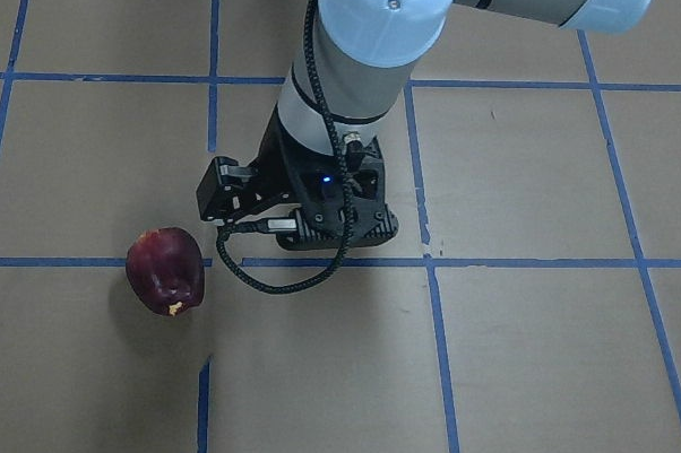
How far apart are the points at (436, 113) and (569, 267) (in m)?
0.23
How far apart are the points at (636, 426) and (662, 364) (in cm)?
7.4
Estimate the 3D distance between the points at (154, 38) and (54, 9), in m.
0.14
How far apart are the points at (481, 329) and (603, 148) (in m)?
0.29
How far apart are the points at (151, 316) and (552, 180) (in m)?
0.48
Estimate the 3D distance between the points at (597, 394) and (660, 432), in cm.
6.7
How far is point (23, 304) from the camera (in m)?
0.82
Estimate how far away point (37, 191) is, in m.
0.89
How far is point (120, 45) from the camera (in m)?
0.99
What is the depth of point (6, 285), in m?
0.83
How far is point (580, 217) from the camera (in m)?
0.90
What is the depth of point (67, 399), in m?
0.78
